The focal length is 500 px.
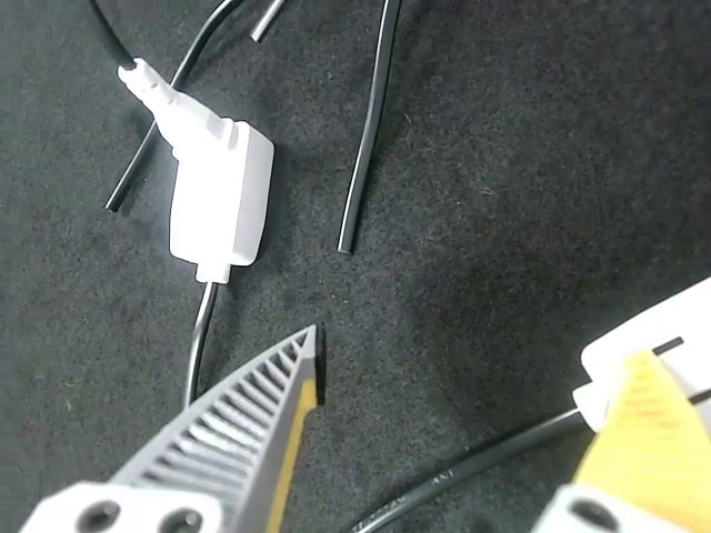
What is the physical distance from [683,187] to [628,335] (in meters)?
0.05

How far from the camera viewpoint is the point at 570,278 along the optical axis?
15.5 cm

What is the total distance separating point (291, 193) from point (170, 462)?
0.417ft

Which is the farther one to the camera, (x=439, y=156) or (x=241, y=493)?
(x=439, y=156)

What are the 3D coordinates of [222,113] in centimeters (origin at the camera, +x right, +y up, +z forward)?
(-5.2, 6.3, 21.7)

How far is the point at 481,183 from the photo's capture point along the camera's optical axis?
0.17 meters

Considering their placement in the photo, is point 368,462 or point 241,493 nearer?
point 241,493

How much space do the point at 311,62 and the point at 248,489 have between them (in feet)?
0.54

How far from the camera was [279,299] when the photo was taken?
196 millimetres

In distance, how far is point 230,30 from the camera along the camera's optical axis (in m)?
0.22

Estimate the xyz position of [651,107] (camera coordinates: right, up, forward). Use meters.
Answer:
(0.091, 0.045, 0.150)

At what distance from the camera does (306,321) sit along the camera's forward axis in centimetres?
19.0

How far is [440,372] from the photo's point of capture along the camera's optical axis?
16.8 centimetres

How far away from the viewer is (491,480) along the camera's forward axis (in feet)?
0.53

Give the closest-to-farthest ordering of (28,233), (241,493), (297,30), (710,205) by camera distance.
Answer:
(241,493) < (710,205) < (297,30) < (28,233)

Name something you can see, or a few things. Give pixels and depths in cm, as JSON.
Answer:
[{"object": "white outlet socket", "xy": [633, 345], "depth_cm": 13.2}]

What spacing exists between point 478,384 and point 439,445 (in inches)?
0.95

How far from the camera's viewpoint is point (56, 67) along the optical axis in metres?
0.28
